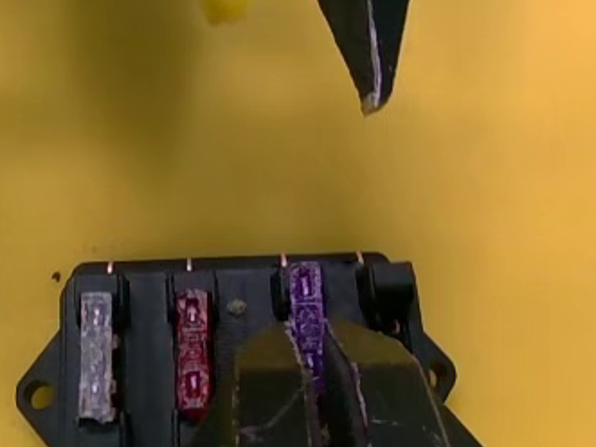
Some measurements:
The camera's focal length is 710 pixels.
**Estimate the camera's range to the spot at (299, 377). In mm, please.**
approx. 75 mm

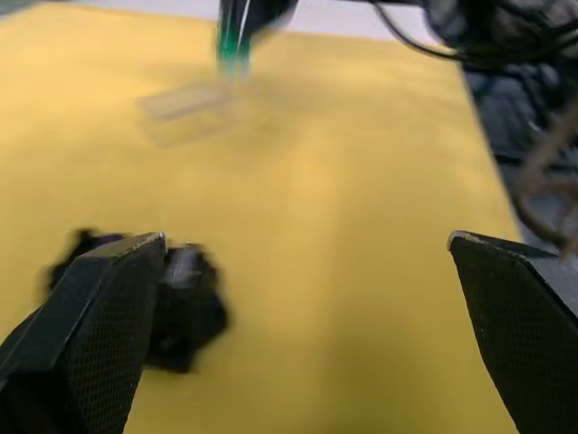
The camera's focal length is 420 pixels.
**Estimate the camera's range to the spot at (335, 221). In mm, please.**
approx. 243 mm

